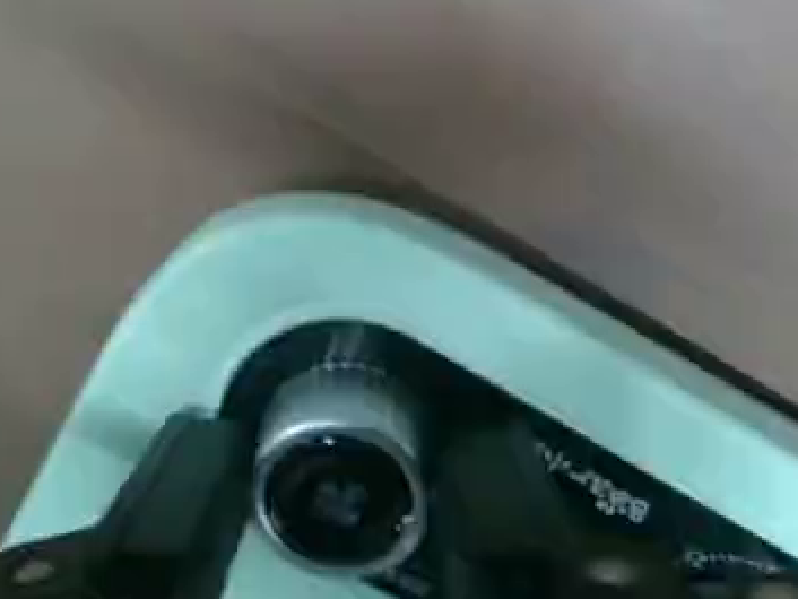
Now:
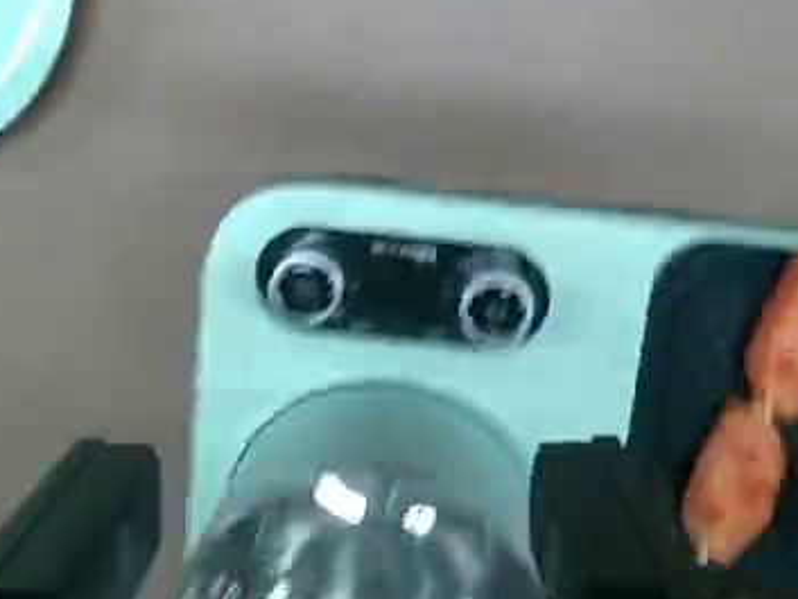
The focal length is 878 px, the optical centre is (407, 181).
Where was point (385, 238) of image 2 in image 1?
[550, 426]
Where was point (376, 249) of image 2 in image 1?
[522, 447]
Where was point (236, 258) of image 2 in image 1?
[198, 326]
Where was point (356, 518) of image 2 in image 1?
out of view
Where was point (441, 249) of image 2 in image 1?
[660, 507]
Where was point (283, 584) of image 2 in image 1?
out of view
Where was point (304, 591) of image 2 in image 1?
out of view
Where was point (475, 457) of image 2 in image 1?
out of view
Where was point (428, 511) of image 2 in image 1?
out of view
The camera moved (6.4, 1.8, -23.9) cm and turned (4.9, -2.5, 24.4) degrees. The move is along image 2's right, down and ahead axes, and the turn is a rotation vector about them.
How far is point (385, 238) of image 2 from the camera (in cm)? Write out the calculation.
In image 1: (550, 426)
Lens distortion: small
Without the rotation = (550, 426) rotated by (-4.9, 2.5, -24.4) degrees = (701, 417)
Disparity in x = 701 - 385 = 316 px
Pixels from centre = 701 - 407 = 294 px
Depth = (focal length · move right - pixels from centre · move ahead) / disparity = (878 · 6.4 - 294 · (-23.9)) / 316 = (5619.2 - (-7026.6)) / 316 = 12645.8 / 316 = 40.0 cm
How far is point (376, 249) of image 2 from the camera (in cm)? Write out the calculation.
In image 1: (522, 447)
Lens distortion: small
Without the rotation = (522, 447) rotated by (-4.9, 2.5, -24.4) degrees = (684, 449)
Disparity in x = 684 - 376 = 308 px
Pixels from centre = 684 - 407 = 277 px
Depth = (focal length · move right - pixels from centre · move ahead) / disparity = (878 · 6.4 - 277 · (-23.9)) / 308 = (5619.2 - (-6620.3)) / 308 = 12239.5 / 308 = 39.7 cm
